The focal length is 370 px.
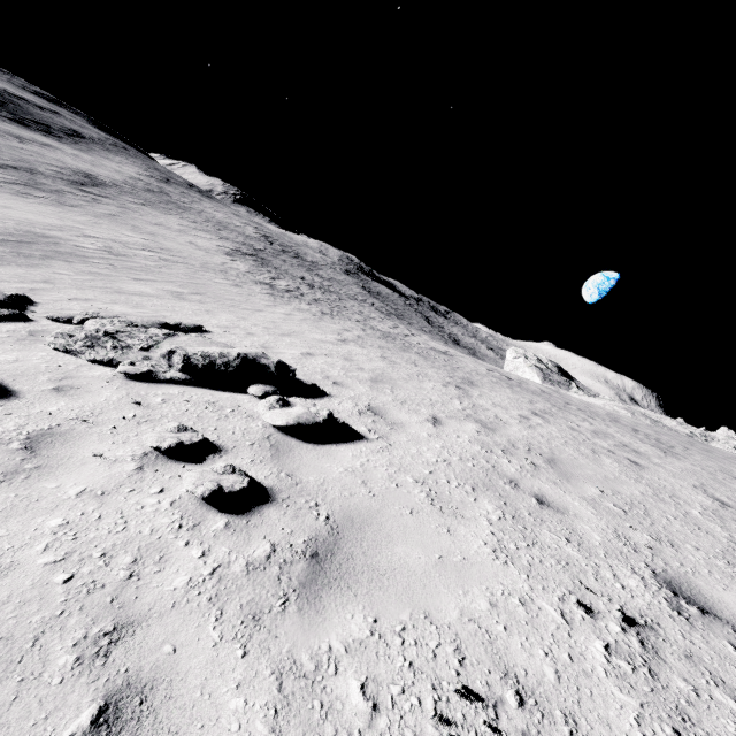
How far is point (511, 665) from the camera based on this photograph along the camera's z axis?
224 cm

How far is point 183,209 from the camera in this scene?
180 ft

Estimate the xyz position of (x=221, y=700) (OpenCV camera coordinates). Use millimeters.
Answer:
(-697, 1582, 1749)

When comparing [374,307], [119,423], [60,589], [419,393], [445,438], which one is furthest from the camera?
[374,307]

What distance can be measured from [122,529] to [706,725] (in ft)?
12.7

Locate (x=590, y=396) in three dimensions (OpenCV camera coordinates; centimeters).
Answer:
(2617, 331, 4328)

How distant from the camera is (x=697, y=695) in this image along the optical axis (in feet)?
7.60

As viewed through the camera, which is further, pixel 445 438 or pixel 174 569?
pixel 445 438

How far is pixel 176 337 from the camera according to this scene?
656 centimetres

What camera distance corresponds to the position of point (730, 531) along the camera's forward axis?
4.88 meters

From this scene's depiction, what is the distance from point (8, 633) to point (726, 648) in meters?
4.63

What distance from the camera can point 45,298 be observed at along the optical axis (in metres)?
8.73

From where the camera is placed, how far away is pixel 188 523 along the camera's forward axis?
2.81m

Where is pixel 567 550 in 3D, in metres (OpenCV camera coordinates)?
(1.91, 1.74, 3.51)

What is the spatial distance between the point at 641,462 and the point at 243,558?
779 cm

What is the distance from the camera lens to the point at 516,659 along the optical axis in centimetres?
229

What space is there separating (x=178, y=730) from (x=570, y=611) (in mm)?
2638

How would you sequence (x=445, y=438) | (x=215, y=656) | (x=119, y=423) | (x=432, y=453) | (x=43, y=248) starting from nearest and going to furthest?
(x=215, y=656)
(x=119, y=423)
(x=432, y=453)
(x=445, y=438)
(x=43, y=248)

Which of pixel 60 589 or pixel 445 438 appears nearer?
pixel 60 589

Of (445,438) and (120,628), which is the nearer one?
(120,628)

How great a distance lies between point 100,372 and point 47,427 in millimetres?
1857

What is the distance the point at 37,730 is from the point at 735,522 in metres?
7.67

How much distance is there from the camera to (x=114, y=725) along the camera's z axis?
158 cm
